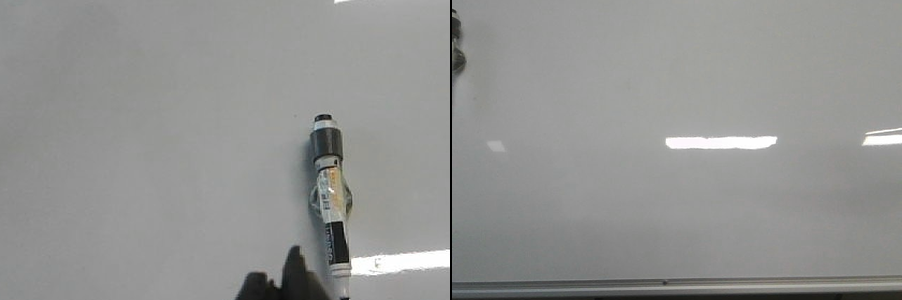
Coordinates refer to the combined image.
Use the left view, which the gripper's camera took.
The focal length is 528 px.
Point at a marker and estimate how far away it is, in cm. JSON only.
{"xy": [331, 208], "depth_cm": 35.1}
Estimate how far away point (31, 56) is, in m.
0.401
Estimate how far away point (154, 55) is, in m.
0.400
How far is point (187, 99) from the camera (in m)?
0.393
